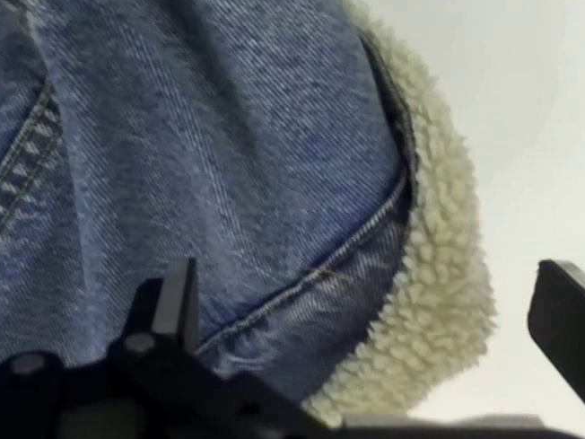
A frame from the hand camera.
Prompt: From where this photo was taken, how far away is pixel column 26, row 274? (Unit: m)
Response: 0.192 meters or so.

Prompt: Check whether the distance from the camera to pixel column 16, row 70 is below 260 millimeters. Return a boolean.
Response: true

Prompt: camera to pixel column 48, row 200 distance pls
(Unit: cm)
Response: Close to 18.5 centimeters.

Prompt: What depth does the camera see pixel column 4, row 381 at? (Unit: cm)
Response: Estimated at 10.1 centimeters.

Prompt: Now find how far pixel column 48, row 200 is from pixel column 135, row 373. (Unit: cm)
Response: Around 10.2 centimeters.

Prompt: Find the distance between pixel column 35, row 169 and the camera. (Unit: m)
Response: Roughly 0.182 meters.

